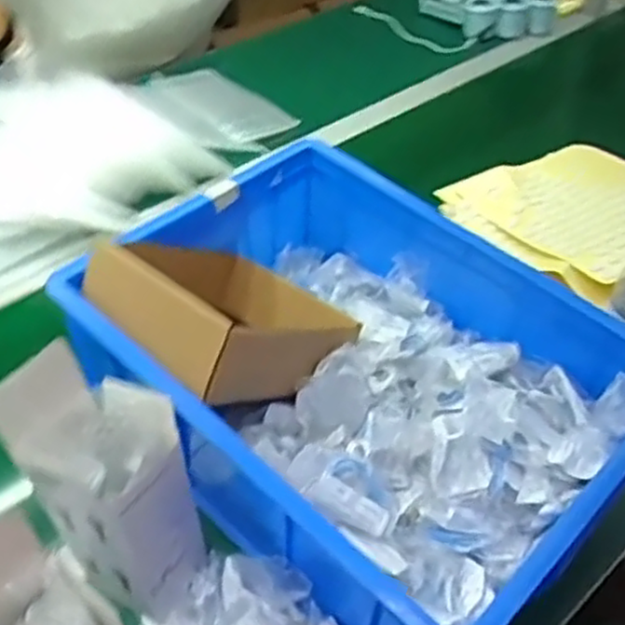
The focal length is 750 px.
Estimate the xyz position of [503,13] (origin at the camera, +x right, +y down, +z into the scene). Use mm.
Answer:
(327, -512, 1279)

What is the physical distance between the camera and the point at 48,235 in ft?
2.928

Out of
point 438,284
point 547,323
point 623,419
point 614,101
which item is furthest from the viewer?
point 614,101

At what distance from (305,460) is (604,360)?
0.282 metres

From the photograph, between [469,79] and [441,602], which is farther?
[469,79]

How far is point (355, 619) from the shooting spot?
0.601m

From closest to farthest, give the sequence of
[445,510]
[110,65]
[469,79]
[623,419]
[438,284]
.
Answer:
[623,419], [445,510], [438,284], [469,79], [110,65]

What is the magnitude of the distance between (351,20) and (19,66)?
0.574m

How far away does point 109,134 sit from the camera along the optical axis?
0.941 meters

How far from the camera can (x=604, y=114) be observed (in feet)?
4.430

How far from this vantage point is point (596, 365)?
677 millimetres

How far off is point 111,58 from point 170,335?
105.7 centimetres

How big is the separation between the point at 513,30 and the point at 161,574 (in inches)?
43.16

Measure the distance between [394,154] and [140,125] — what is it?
1.603ft

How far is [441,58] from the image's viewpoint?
131.7cm

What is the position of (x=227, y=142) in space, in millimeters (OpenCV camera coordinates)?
(-120, -241, 1060)

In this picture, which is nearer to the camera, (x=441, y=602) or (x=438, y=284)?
(x=441, y=602)

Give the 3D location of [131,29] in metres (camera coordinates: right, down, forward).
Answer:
(-0.346, -0.542, 1.434)

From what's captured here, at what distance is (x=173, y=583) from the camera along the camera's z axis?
62.8cm

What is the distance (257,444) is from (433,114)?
75.2cm

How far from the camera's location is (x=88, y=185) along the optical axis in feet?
3.027

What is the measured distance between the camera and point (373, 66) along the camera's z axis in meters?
1.374

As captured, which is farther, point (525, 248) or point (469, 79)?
point (469, 79)
